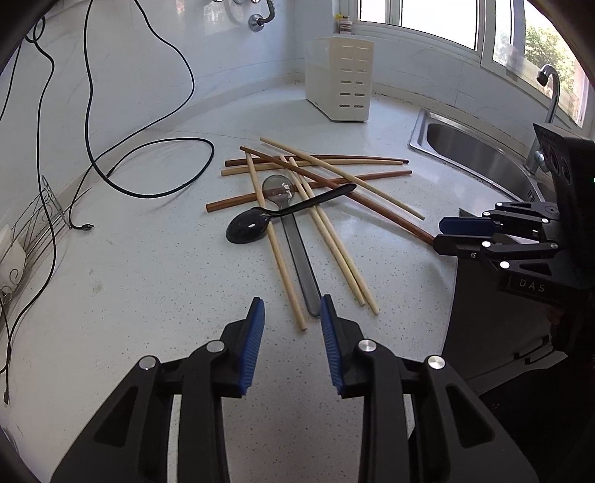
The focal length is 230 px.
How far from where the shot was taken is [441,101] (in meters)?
0.504

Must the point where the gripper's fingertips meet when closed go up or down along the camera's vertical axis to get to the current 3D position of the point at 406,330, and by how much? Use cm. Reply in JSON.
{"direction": "down", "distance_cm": 2.2}

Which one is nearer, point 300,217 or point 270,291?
point 270,291

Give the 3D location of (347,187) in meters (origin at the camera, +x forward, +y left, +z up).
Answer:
(0.207, -0.051, 0.058)

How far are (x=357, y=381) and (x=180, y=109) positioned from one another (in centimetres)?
57.9

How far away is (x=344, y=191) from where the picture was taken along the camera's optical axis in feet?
0.681

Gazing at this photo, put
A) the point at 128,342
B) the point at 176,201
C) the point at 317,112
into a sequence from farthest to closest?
the point at 317,112, the point at 176,201, the point at 128,342

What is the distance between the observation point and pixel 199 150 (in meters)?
0.318

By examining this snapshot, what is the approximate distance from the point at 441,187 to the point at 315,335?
0.811ft

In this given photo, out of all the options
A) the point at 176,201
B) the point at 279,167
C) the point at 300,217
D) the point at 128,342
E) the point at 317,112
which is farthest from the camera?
the point at 317,112

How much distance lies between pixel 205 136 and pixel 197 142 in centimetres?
2.5

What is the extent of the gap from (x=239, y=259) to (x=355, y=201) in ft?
0.418

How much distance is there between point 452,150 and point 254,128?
55.8cm

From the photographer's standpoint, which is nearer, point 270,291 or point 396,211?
point 270,291

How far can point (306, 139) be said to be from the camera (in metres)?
0.321

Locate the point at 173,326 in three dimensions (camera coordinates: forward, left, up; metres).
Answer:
(0.145, 0.089, -0.057)

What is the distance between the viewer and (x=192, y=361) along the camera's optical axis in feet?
0.211

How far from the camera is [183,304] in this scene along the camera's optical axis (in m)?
0.157

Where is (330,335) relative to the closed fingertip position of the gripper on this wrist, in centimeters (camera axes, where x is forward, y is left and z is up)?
(-4.4, -1.5, 0.0)

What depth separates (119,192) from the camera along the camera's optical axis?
265mm

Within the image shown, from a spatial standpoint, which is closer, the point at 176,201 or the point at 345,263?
the point at 345,263

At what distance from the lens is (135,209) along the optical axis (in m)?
0.234

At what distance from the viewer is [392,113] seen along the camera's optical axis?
442mm

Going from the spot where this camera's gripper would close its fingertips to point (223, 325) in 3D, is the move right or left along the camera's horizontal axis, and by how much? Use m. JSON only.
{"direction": "left", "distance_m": 0.049}

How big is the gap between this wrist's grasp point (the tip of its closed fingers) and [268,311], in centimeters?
3.0

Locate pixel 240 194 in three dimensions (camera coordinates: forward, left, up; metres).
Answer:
(0.237, 0.058, 0.060)
